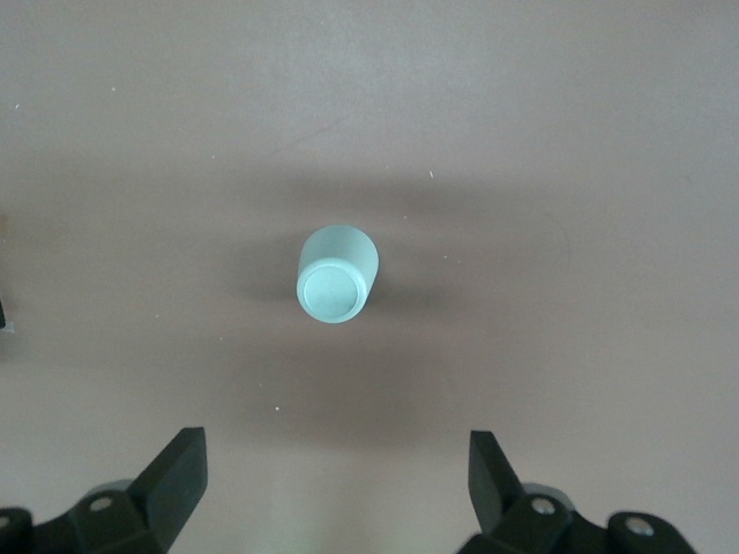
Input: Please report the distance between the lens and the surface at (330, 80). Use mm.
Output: 377 millimetres
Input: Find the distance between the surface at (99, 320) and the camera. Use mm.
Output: 454 millimetres
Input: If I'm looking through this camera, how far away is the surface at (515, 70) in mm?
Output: 374 millimetres
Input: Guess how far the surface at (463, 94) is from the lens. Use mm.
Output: 380 millimetres
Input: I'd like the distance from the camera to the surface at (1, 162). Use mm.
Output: 402 millimetres
